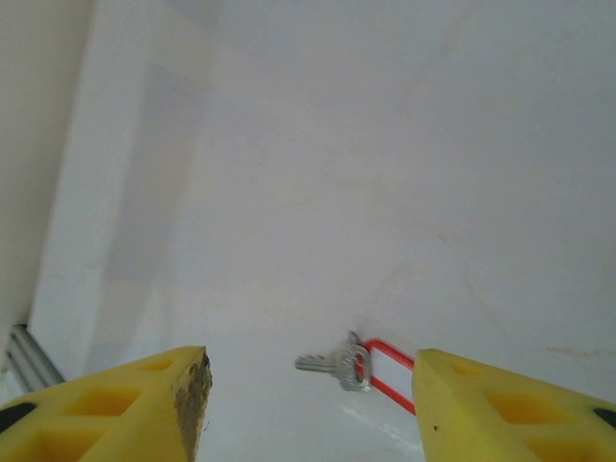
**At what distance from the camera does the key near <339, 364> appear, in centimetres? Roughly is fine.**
Approx. 21 cm

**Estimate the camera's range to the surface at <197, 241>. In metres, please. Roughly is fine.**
Approx. 0.31 m

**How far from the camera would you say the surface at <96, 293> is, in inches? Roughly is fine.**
Approx. 17 in

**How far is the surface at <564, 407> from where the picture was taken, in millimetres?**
Approx. 64 mm

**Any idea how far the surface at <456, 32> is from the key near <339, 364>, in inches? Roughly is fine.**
Approx. 7 in

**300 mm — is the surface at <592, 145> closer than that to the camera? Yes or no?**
Yes

